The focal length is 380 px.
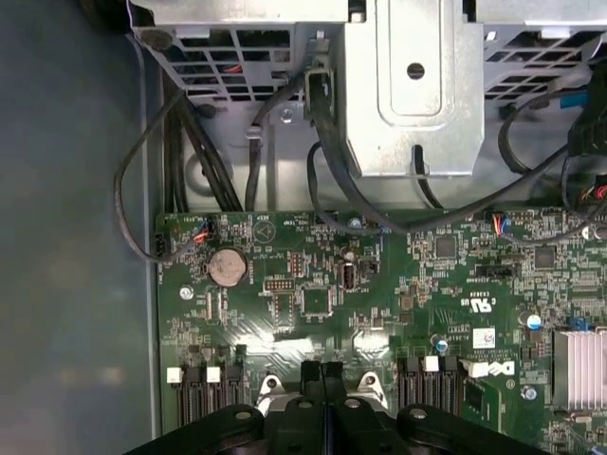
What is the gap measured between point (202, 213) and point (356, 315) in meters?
0.103

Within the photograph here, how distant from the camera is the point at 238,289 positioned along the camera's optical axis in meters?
0.210

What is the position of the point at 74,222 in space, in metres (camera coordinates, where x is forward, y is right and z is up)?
(0.135, -0.082, 0.003)

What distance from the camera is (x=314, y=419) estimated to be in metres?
0.102

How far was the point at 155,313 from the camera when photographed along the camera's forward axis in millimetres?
208

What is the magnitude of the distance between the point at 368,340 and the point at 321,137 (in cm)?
12.4

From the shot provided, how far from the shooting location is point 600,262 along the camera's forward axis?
0.215 meters

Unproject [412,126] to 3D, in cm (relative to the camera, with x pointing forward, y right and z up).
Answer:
(12.8, 3.8, 3.6)

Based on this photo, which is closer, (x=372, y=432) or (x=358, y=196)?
(x=372, y=432)

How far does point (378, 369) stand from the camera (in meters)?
0.213

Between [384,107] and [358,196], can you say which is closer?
[384,107]

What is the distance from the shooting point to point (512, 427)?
21.7 cm

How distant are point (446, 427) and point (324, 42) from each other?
0.441 ft

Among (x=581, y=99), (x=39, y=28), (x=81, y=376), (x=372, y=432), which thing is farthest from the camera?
(x=581, y=99)

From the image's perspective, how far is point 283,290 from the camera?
0.691 ft

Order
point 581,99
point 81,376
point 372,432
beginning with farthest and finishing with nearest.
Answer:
point 581,99 → point 81,376 → point 372,432

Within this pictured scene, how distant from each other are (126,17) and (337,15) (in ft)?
0.310

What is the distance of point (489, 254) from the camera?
0.700ft

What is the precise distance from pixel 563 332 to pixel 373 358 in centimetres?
10.9

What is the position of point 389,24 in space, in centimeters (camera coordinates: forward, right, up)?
(12.7, 3.0, 7.1)

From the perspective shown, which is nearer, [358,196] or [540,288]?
[358,196]

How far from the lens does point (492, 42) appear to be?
143mm
